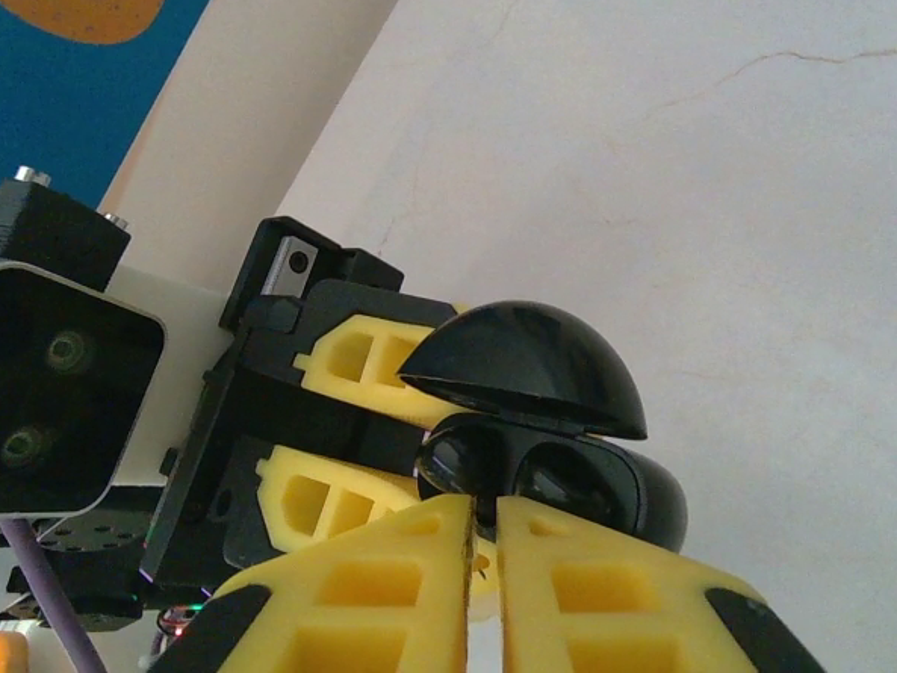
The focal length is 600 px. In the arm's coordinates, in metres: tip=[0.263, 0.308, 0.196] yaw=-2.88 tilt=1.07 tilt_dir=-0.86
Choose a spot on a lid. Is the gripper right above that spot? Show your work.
Lid: pixel (528, 363)
Going straight down, the gripper lands at: (785, 563)
Gap right in the image ≈ 0.016 m, after correcting for the viewing angle (in raw pixels, the point is left of the landing spot)
Gap up in the image ≈ 0.021 m
Image right, in the arm's axes = (cos(yaw), sin(yaw)) = (cos(-2.88), sin(-2.88)) = (-0.966, -0.259)
Image up, in the arm's axes = (-sin(yaw), cos(yaw)) = (0.259, -0.966)
Move = gap right · image right + gap up · image up = 0.016 · (-0.966, -0.259) + 0.021 · (0.259, -0.966) = (-0.010, -0.024) m
Goal = tip + move = (0.263, 0.308) + (-0.010, -0.024) = (0.253, 0.284) m
Distance to move = √((-0.010)² + (-0.024)²) = 0.026 m
Lined up (within 0.02 m)? 0.026 ≥ 0.02, so no
